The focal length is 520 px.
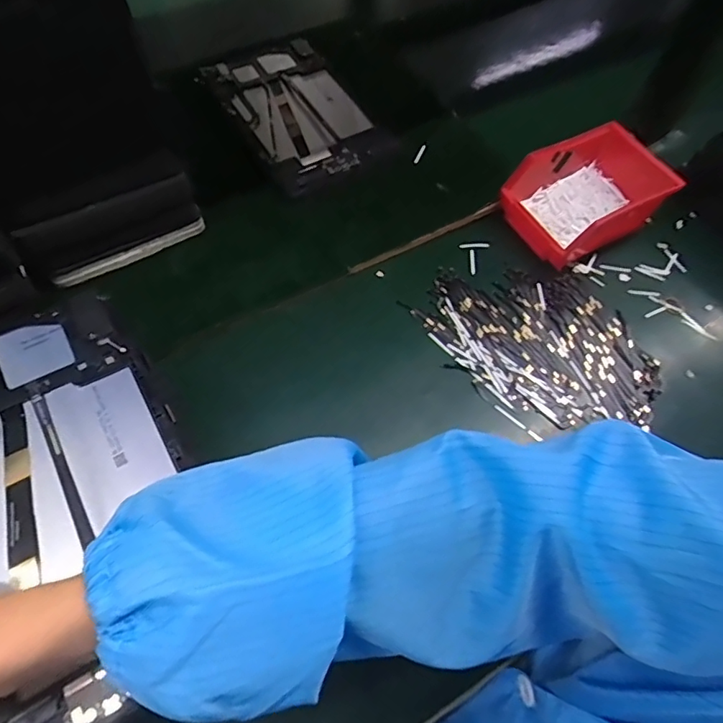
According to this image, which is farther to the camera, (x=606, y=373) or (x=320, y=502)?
(x=606, y=373)

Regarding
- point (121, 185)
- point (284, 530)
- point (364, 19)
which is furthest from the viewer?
point (364, 19)

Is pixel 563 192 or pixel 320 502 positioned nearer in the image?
pixel 320 502

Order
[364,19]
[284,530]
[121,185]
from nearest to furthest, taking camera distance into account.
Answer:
[284,530] → [121,185] → [364,19]

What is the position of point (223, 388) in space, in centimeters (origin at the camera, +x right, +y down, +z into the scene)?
(-12.8, 2.5, 48.2)

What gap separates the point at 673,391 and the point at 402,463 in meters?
0.370

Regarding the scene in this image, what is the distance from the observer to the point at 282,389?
486 millimetres

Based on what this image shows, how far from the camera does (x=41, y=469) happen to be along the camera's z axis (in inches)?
12.01

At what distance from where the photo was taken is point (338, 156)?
1.927ft

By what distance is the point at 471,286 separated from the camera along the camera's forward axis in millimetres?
535

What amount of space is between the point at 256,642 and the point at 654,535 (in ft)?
0.560

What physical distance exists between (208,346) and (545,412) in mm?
318

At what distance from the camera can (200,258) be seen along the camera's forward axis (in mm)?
529

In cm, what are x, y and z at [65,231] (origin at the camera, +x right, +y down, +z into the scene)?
(-26.4, -11.6, 46.5)

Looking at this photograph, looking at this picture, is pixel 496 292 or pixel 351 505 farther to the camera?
pixel 496 292

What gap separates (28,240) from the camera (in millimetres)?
453

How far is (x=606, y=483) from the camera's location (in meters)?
0.241

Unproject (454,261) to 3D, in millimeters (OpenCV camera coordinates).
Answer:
(98, -105, 547)

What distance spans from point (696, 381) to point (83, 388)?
20.54 inches

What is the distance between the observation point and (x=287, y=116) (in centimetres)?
62.9

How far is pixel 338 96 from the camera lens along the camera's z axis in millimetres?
641

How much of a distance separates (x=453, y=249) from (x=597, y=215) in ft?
0.523

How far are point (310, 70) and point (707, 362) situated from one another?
0.587m
